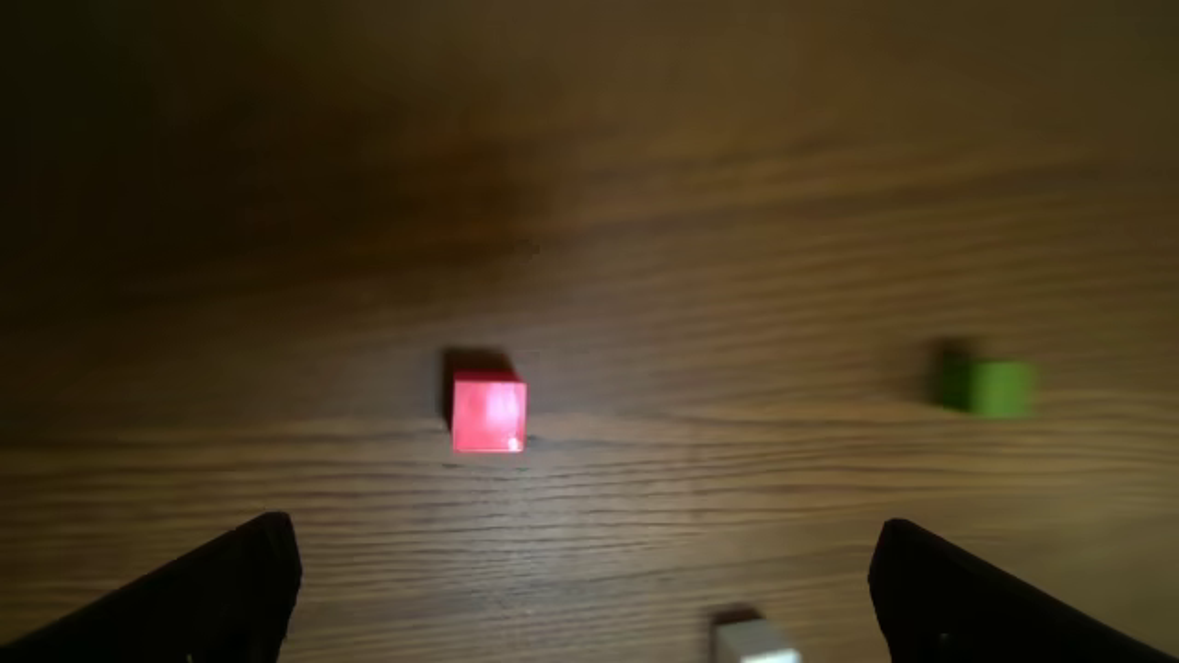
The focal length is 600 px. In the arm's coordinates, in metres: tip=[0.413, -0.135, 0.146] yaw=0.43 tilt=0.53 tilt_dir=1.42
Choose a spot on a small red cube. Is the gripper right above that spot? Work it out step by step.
Small red cube: at (489, 413)
Going straight down, the gripper lands at: (493, 416)
Error right in the picture ≈ -0.002 m
Error up in the picture ≈ 0.001 m
Picture right, in the arm's axes = (cos(yaw), sin(yaw)) = (cos(0.43), sin(0.43)) = (0.909, 0.417)
Picture up, in the arm's axes = (-sin(yaw), cos(yaw)) = (-0.417, 0.909)
Move = error right · picture right + error up · picture up = -0.002 · (0.909, 0.417) + 0.001 · (-0.417, 0.909) = (-0.002, 0.000) m
Target = tip + move = (0.413, -0.135) + (-0.002, 0.000) = (0.411, -0.135) m
Length of the move = √((-0.002)² + 0.000²) = 0.002 m
Lined up (within 0.02 m)? 0.002 < 0.02, so yes
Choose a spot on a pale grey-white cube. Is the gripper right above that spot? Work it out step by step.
Pale grey-white cube: at (756, 634)
Going straight down, the gripper lands at: (493, 416)
Error right in the picture ≈ 0.121 m
Error up in the picture ≈ -0.106 m
Picture right, in the arm's axes = (cos(yaw), sin(yaw)) = (cos(0.43), sin(0.43)) = (0.909, 0.417)
Picture up, in the arm's axes = (-sin(yaw), cos(yaw)) = (-0.417, 0.909)
Move = error right · picture right + error up · picture up = 0.121 · (0.909, 0.417) + (-0.106) · (-0.417, 0.909) = (0.154, -0.046) m
Target = tip + move = (0.413, -0.135) + (0.154, -0.046) = (0.567, -0.181) m
Length of the move = √(0.154² + (-0.046)²) = 0.161 m
Lined up (within 0.02 m)? 0.161 ≥ 0.02, so no
